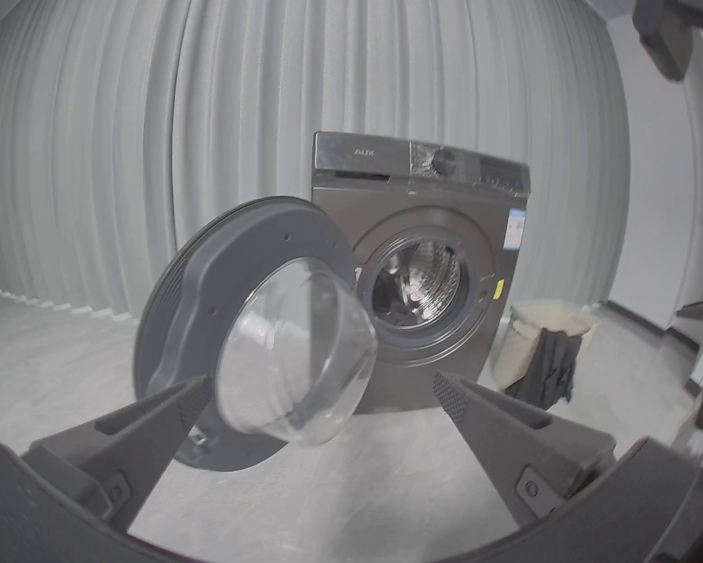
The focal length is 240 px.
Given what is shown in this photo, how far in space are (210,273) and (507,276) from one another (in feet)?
2.441

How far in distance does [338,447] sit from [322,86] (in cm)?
140.0

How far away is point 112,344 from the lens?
2.608 feet

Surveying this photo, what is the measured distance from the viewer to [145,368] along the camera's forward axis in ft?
0.545

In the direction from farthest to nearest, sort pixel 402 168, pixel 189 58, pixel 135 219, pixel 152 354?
pixel 135 219
pixel 189 58
pixel 402 168
pixel 152 354

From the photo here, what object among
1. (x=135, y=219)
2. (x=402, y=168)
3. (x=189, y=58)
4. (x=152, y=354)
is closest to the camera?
(x=152, y=354)

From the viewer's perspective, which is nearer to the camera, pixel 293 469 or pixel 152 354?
pixel 152 354

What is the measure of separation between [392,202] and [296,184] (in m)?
0.589

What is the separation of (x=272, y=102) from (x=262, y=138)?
172mm

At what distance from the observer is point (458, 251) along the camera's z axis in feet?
1.938

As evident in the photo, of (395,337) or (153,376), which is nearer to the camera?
(153,376)

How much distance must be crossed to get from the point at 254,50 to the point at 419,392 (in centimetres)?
150.2

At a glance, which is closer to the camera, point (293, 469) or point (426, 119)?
point (293, 469)

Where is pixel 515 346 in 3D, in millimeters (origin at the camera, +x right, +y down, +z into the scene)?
(653, 267, 836)

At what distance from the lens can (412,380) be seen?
2.370 feet

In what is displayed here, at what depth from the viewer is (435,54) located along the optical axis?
2.597 ft

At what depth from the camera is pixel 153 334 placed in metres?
0.171

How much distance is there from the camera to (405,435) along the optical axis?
70.8 cm

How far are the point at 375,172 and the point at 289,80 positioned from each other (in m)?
0.762

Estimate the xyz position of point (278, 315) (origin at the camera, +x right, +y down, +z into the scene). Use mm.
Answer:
(-86, 42, 268)

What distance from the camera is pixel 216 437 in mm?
238

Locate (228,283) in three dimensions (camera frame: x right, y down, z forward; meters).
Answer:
(-0.123, 0.004, 0.216)

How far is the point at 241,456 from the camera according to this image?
28.8 centimetres
